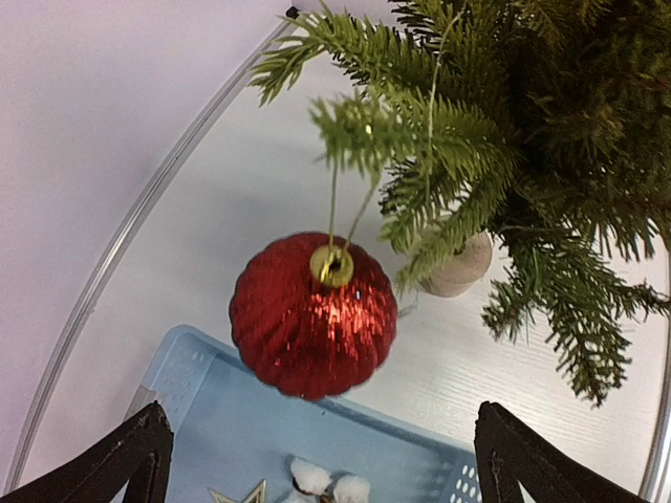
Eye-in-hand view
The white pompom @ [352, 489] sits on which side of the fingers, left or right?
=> right
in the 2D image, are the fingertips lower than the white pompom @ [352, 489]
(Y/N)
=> N
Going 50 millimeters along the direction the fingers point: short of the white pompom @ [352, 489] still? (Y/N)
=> Y
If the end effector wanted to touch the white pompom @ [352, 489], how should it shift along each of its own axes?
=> right by 24 millimeters, down by 222 millimeters, forward by 86 millimeters
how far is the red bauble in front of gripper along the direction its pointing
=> approximately 16 millimeters
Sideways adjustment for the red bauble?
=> left by 3 millimeters
